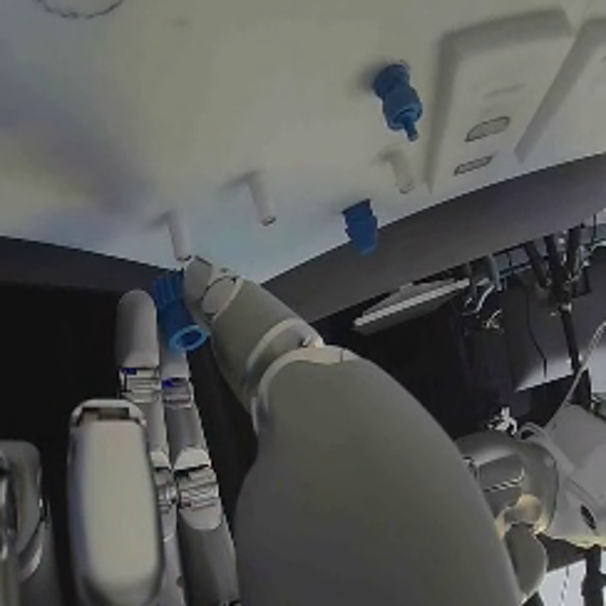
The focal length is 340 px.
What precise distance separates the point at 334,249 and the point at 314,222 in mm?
85

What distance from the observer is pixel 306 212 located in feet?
0.694

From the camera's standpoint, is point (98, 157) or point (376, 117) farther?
point (376, 117)

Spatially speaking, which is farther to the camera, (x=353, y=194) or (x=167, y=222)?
(x=353, y=194)

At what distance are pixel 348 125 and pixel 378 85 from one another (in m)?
0.023

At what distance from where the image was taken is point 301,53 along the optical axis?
10.0 centimetres

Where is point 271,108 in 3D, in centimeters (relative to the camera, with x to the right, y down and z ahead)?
(-0.9, -5.7, 11.8)

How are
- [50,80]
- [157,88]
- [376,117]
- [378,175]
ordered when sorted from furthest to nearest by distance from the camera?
[378,175] > [376,117] > [157,88] > [50,80]

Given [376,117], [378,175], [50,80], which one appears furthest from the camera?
[378,175]

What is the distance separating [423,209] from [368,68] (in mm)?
185

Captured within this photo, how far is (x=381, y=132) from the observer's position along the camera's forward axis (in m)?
0.158

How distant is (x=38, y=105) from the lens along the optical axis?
6.9cm

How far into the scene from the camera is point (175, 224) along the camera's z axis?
153 millimetres

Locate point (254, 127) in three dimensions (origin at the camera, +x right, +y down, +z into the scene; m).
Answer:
(-0.016, -0.054, 0.124)

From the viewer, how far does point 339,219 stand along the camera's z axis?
0.243 meters

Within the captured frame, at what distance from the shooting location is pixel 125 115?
0.090 m

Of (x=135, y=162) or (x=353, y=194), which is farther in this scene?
(x=353, y=194)

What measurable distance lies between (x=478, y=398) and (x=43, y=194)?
247.2 cm

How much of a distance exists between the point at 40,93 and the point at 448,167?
0.641ft

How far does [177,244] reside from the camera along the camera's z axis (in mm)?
149

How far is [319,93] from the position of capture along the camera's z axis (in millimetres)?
119

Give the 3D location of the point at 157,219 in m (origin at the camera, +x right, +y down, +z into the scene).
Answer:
(-0.066, -0.034, 0.150)

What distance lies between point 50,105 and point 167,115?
0.036 m
